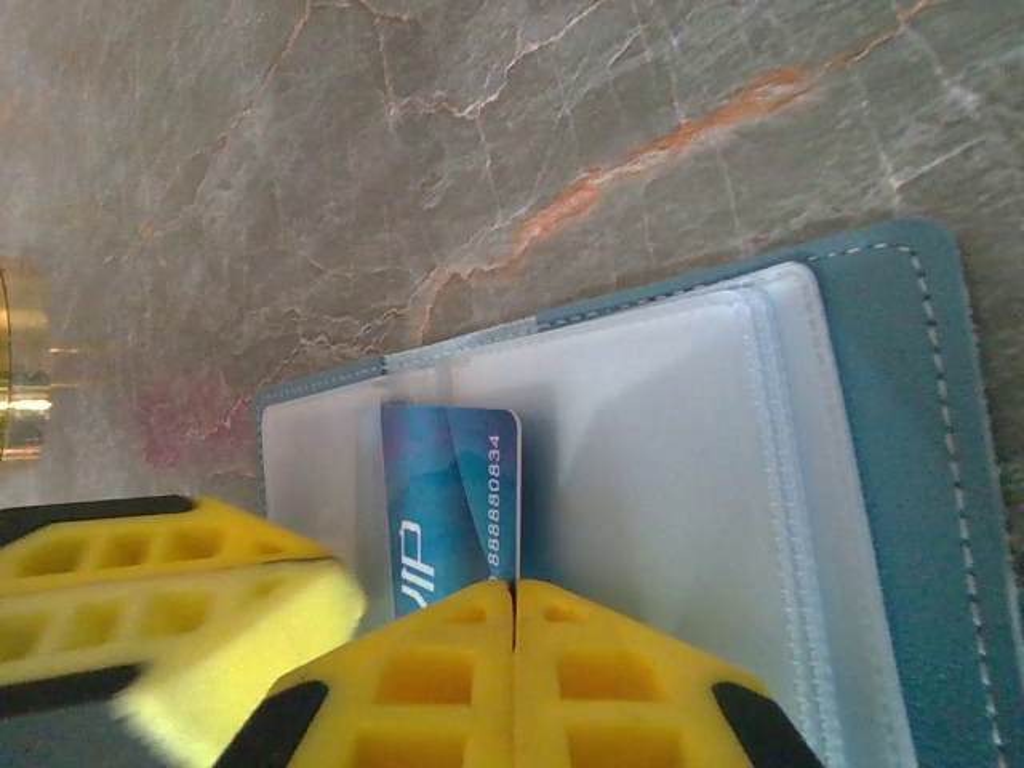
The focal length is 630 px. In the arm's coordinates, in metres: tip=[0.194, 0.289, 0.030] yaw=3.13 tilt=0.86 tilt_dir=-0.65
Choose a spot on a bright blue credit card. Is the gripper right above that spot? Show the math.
Bright blue credit card: pixel (455, 504)
Spot straight below the gripper: (569, 595)
Error right in the picture ≈ -0.015 m
Error up in the picture ≈ 0.014 m
Picture right, in the arm's axes = (cos(yaw), sin(yaw)) = (cos(3.13), sin(3.13)) = (-1.000, 0.012)
Picture up, in the arm's axes = (-sin(yaw), cos(yaw)) = (-0.012, -1.000)
Move = error right · picture right + error up · picture up = -0.015 · (-1.000, 0.012) + 0.014 · (-0.012, -1.000) = (0.015, -0.014) m
New position = tip + move = (0.194, 0.289) + (0.015, -0.014) = (0.209, 0.275) m
Length of the move = √(0.015² + (-0.014)²) = 0.021 m
Lined up (within 0.02 m)? 0.021 ≥ 0.02, so no
